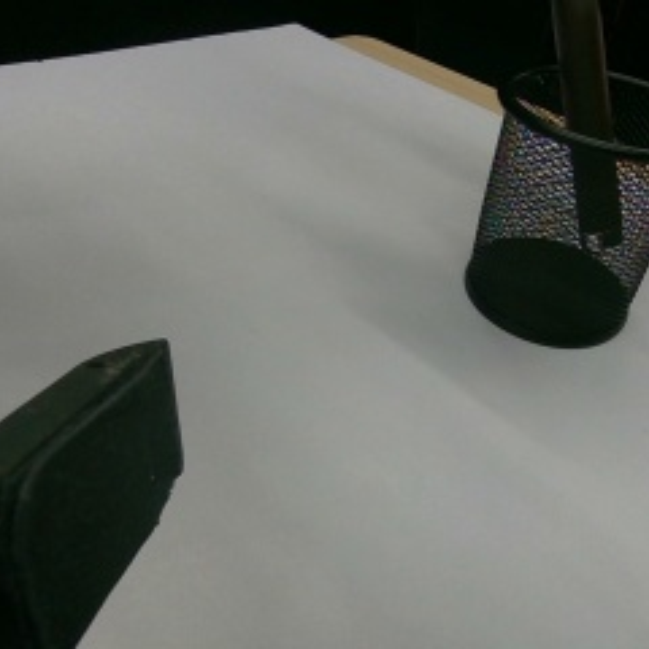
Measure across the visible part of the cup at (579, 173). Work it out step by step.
Physical size: about 12.4 cm
Edges: (503, 328), (627, 78)
Size in the image = sqrt((627 - 503)^2 + (328 - 78)^2) = 279 px
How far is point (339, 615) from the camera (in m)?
0.17
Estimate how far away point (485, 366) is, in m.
0.26
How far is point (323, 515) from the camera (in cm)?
19.4
